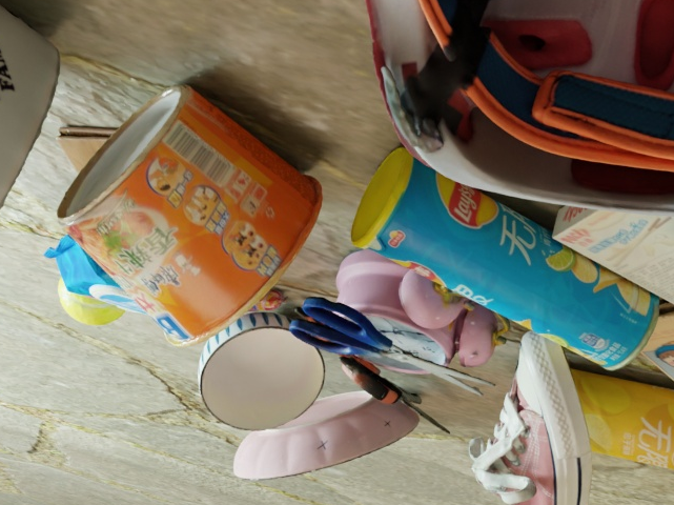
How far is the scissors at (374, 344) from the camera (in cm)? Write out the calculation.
Edges: (294, 318), (492, 383)
True size across the view ~ 16.2 cm
Apparent size = sqrt((492 - 294)**2 + (383 - 318)**2) = 208 px
Focal length ~ 960 px
Depth = focal length * true size / apparent size = 960 * 16.2 / 208 = 74.8 cm
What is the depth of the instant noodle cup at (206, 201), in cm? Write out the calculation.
Edges: (114, 132), (270, 290)
True size across the view ~ 14.7 cm
Apparent size = sqrt((270 - 114)**2 + (290 - 132)**2) = 222 px
Depth = focal length * true size / apparent size = 960 * 14.7 / 222 = 63.6 cm
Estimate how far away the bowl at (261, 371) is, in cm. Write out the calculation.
Edges: (198, 371), (324, 371)
True size across the view ~ 11.9 cm
Apparent size = 324 - 198 = 126 px
Depth = focal length * true size / apparent size = 960 * 11.9 / 126 = 90.7 cm
